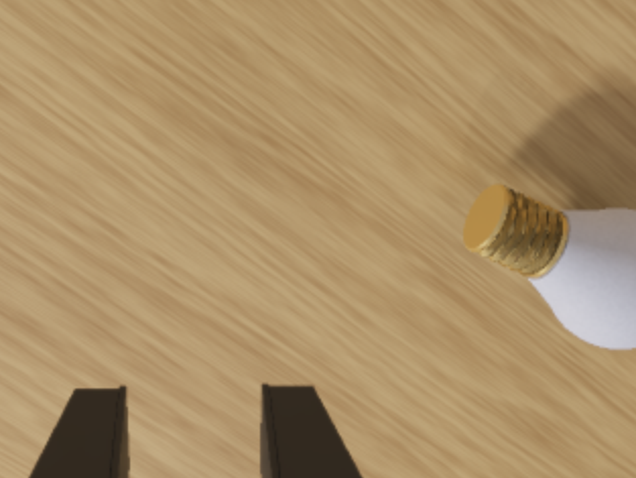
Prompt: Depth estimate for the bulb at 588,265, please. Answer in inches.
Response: 7.6

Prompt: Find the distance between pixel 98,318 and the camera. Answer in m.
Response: 0.214

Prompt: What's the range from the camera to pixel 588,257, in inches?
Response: 7.7

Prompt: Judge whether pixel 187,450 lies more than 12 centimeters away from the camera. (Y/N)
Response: Y

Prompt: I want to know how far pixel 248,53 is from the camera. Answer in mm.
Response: 191

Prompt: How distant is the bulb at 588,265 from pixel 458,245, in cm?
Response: 2.9

